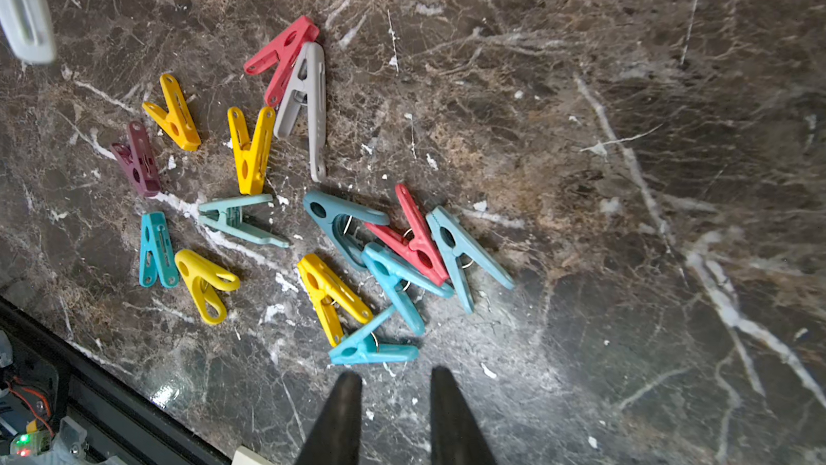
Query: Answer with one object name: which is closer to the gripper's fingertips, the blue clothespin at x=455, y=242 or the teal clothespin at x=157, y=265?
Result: The blue clothespin
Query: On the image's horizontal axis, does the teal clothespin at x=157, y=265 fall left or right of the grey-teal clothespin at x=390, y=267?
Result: Left
